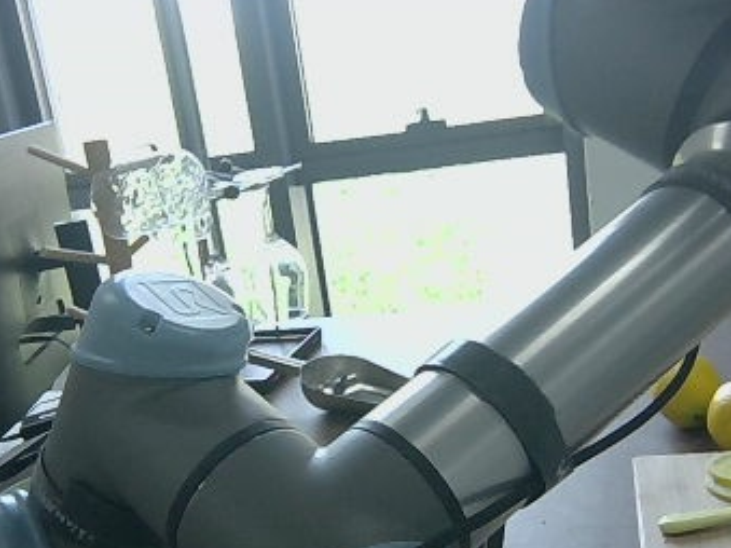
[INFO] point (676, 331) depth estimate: 17.7 inches
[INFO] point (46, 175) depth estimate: 54.0 inches
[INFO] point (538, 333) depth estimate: 17.2 inches
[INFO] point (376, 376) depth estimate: 45.3 inches
